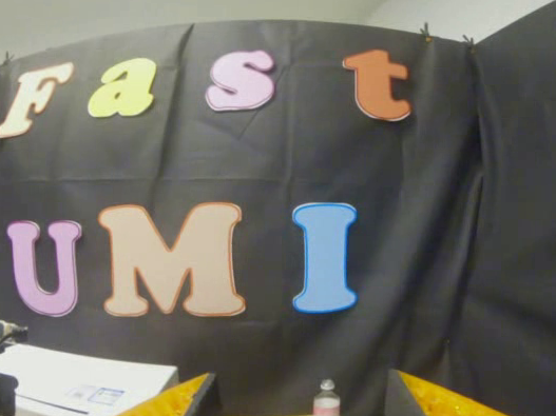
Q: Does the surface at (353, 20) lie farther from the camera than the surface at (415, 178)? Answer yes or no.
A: yes
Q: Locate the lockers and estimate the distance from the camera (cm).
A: I don't see the lockers anywhere in the frame.
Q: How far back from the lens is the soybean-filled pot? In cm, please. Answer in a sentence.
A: The camera can't see the soybean-filled pot from here.
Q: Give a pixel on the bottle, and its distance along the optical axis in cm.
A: (325, 411), 64.8 centimeters
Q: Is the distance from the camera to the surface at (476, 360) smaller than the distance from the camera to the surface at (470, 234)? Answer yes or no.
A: yes
